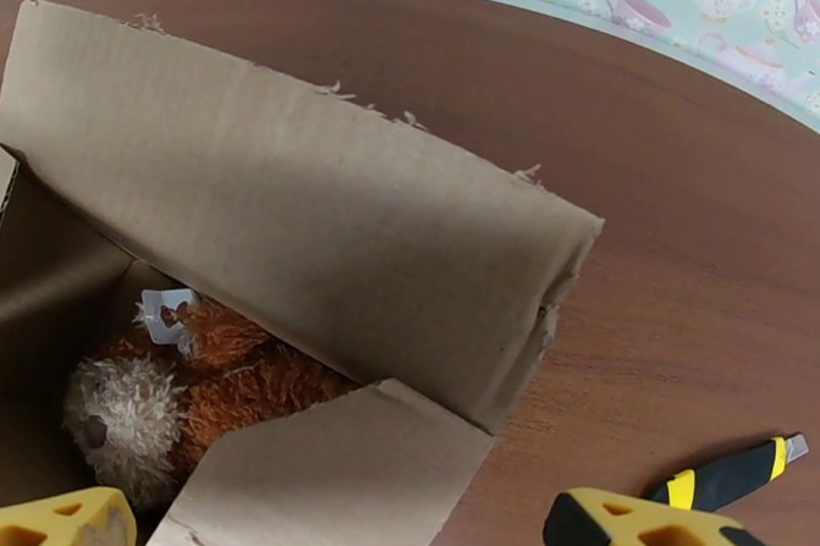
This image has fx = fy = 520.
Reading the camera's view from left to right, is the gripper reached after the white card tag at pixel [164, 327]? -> Yes.
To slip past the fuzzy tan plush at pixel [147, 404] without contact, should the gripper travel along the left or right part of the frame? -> Right.
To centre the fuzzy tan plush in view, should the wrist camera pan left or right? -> Left.
